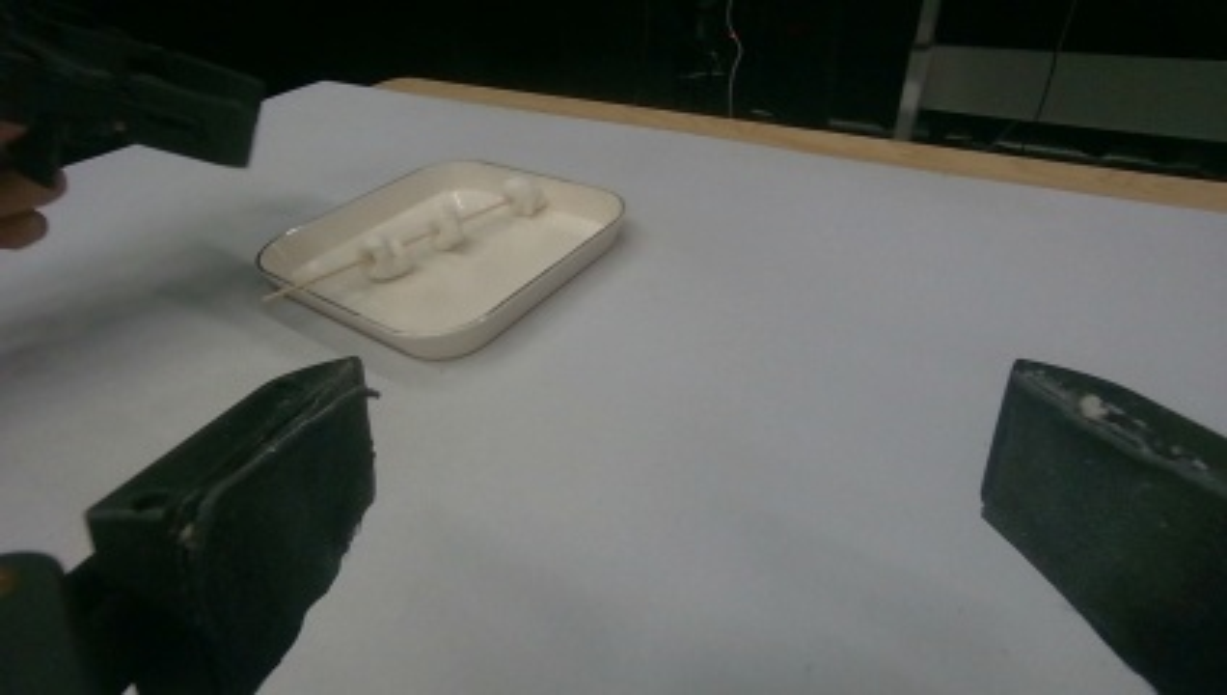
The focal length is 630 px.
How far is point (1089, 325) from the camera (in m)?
0.256
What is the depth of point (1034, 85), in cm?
141.0
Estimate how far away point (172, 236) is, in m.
0.383
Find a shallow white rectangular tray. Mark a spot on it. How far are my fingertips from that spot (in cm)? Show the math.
Where the fingertips would meet: at (662, 383), depth ≈ 11.2 cm
Shallow white rectangular tray: at (435, 311), depth ≈ 29.5 cm
Ahead = object depth − fingertip depth = 29.5 − 11.2 = 18.3 cm
Right of the fingertips ≈ -9.2 cm
Down from the fingertips ≈ -2.3 cm
Distance = √(ahead² + right² + down²) = √(18.3² + (-9.2)² + (-2.3)²) = 20.6 cm
